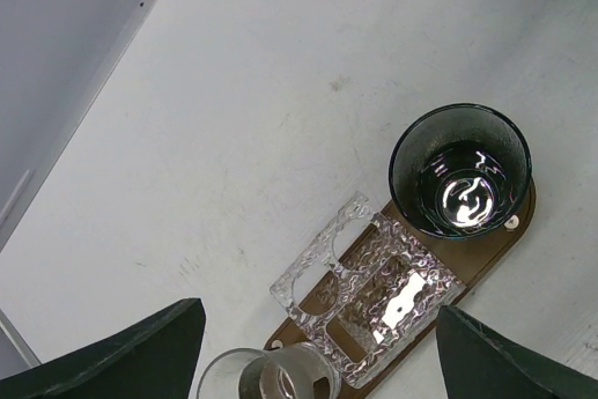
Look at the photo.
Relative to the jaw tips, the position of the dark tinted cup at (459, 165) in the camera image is higher.
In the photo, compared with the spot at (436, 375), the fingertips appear higher.
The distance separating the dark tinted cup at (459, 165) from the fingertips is 216 mm.
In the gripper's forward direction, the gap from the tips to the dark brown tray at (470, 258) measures 158 mm.
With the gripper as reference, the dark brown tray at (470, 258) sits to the right.
